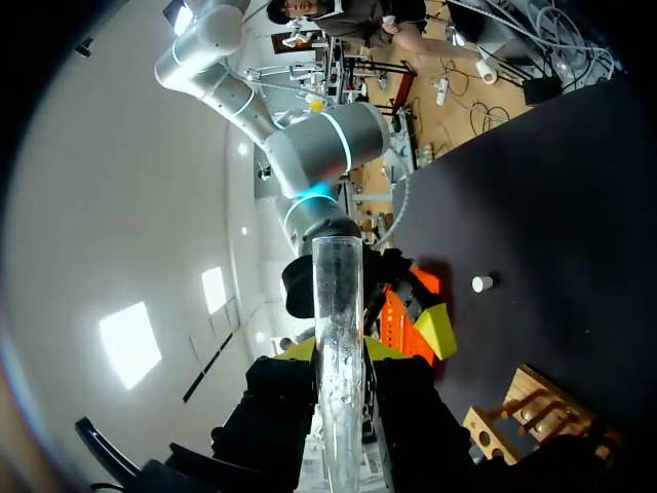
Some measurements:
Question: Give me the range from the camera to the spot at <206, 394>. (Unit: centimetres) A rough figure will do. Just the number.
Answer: 199

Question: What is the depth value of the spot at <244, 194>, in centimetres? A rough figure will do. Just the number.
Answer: 426

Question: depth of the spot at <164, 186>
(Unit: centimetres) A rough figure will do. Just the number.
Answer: 173

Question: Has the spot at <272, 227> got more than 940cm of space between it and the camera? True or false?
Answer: False.

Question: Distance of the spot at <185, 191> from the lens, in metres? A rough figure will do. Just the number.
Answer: 2.17

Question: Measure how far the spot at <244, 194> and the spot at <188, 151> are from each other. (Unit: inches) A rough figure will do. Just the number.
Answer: 84

